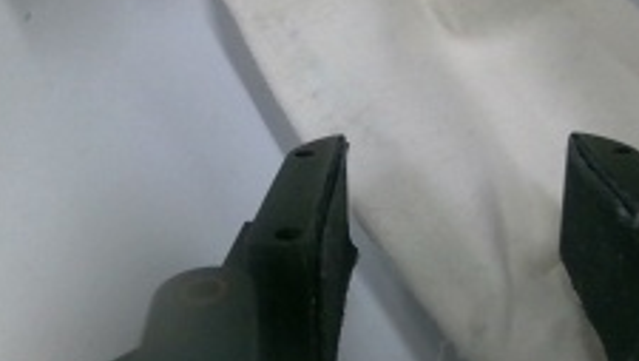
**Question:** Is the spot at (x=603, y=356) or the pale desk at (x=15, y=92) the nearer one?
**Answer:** the spot at (x=603, y=356)

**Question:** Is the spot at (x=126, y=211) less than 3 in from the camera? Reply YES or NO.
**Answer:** NO

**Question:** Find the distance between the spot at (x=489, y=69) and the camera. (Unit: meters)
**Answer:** 0.118 m

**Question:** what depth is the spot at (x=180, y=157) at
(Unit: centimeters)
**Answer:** 14.6 cm

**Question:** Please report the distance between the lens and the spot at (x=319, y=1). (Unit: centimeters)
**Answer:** 13.4 cm

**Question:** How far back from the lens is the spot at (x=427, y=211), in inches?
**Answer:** 4.0 in

